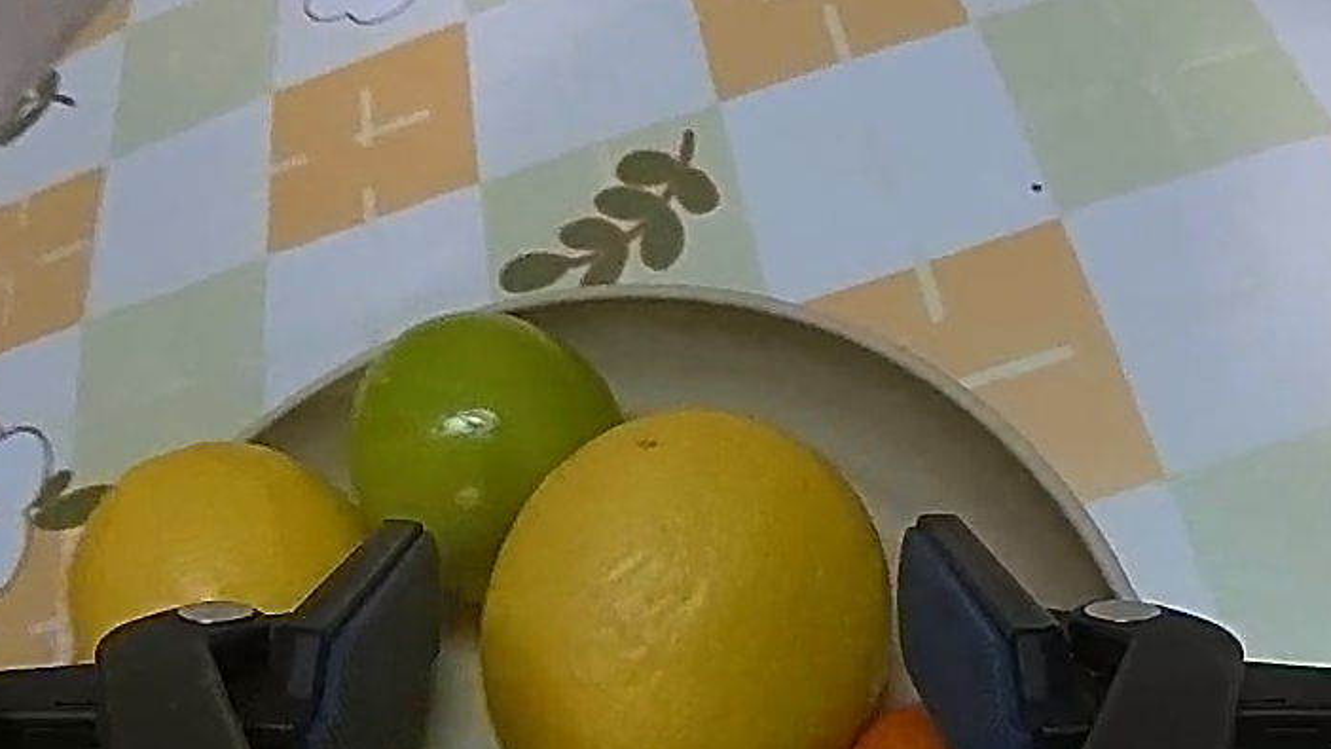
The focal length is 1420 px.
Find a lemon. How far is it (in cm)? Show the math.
Location: (683, 632)
Endpoints: (490, 715), (878, 543)
Size in pixels = √((878 − 490)² + (715 − 543)²) = 424 px
Physical size ≈ 5.6 cm
Depth = focal length × physical size / size in pixels = 1420 × 5.6 / 424 = 18.8 cm
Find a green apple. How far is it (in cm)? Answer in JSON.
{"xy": [471, 410], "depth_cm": 21.5}
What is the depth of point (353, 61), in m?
0.35
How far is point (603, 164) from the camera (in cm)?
30.2
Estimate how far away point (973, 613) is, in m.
0.12
